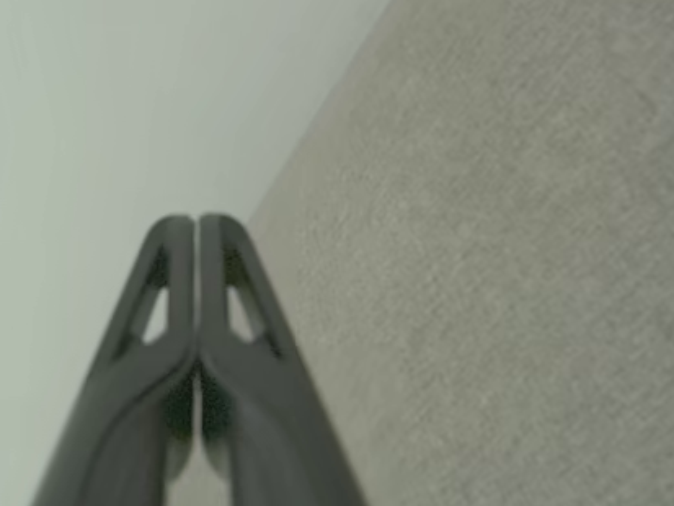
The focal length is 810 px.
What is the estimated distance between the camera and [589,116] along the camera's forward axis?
0.243 m

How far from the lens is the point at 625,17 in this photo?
0.798 ft

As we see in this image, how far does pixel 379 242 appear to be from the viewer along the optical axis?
12.70 inches

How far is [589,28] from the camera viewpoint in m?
0.255

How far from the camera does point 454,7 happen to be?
33.2 cm

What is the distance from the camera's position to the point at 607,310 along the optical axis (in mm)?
217

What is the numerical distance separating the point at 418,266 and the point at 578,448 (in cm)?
9.7

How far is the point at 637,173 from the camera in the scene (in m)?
0.223

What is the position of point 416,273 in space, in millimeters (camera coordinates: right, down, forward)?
(27, 7, 293)

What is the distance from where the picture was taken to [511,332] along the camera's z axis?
24.3 centimetres

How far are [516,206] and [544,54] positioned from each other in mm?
53

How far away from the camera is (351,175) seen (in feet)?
1.207

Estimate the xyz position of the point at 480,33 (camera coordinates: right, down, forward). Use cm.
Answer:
(5.2, -8.2, 30.6)

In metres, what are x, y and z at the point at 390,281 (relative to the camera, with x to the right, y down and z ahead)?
(0.019, 0.010, 0.307)
